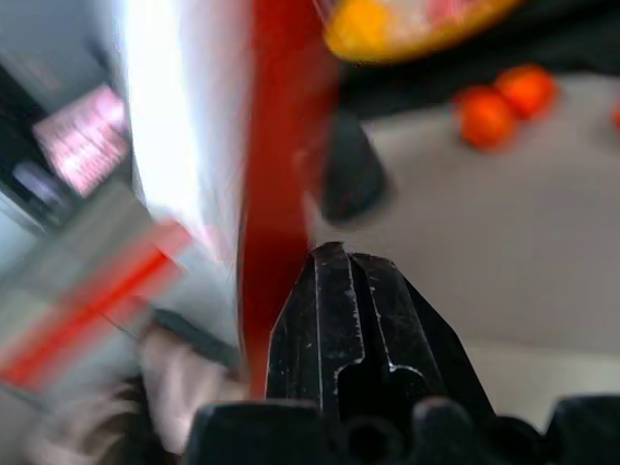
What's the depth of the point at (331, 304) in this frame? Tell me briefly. 69 millimetres, roughly.
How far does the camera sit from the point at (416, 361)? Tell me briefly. Close to 60 millimetres.
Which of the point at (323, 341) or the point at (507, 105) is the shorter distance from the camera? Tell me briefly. The point at (323, 341), by the look of it.
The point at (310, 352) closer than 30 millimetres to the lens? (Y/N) N.
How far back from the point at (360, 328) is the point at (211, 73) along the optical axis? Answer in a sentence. The point at (211, 73) is farther by 31 millimetres.
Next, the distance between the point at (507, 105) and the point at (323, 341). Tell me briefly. Straight line: 333 millimetres.
